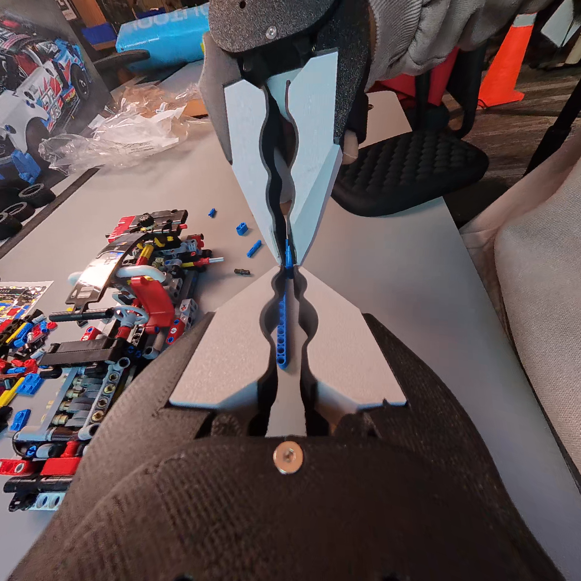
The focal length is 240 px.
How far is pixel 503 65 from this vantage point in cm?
170.8

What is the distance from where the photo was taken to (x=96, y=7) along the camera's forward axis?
8.558 ft

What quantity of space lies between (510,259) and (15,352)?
1.425ft

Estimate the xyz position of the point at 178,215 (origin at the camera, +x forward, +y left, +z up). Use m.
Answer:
(0.253, 0.116, 0.078)

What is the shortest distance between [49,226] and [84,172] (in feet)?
0.588

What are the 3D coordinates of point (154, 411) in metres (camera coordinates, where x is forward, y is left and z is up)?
(0.062, 0.034, -0.031)

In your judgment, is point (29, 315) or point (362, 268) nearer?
point (362, 268)

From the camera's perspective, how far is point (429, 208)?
26.5 cm

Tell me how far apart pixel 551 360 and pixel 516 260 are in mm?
70

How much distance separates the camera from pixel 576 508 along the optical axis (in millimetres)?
119

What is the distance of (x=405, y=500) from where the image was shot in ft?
0.146

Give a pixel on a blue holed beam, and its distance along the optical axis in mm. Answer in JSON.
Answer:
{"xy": [283, 333], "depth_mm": 199}

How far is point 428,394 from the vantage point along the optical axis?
6.7cm

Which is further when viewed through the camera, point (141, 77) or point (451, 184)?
point (141, 77)

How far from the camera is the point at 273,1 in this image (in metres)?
0.117

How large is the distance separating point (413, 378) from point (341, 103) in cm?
12.4

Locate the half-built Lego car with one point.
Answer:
(126,301)

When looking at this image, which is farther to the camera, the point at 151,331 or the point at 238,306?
the point at 151,331

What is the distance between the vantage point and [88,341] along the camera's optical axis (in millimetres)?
163

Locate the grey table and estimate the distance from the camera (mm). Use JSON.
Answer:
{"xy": [393, 283], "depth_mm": 216}
